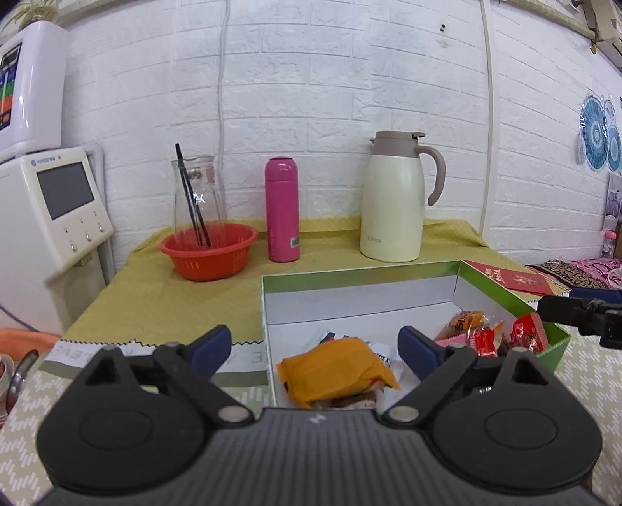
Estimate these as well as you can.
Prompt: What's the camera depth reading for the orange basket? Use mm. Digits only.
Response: 427

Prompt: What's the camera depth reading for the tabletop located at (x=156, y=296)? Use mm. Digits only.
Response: 406

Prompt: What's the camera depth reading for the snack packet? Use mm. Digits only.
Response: 205

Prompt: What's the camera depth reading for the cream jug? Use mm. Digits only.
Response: 532

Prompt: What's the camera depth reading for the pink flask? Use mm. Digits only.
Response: 528

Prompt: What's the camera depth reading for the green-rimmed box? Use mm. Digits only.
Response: 364

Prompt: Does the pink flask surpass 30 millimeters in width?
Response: Yes.

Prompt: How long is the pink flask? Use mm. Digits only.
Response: 201

